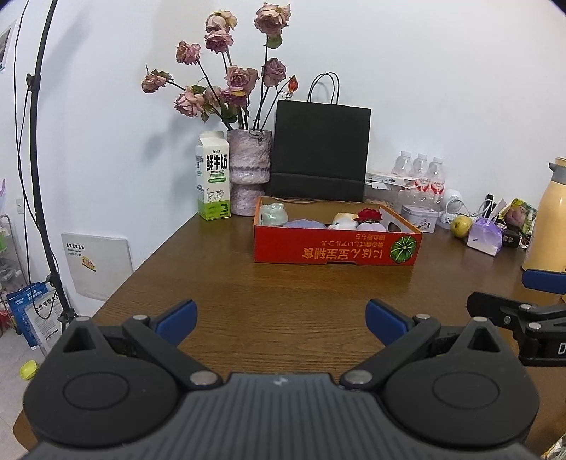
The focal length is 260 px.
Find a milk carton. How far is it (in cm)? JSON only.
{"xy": [212, 174], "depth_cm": 66.1}
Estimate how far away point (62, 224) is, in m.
0.92
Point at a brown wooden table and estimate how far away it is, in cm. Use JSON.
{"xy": [268, 301], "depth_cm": 37.4}
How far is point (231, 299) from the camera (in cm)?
37.2
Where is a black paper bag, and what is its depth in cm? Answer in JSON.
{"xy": [320, 150], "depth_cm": 67.9}
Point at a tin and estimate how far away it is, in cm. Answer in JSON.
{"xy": [420, 214], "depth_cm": 69.8}
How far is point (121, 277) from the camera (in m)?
0.98
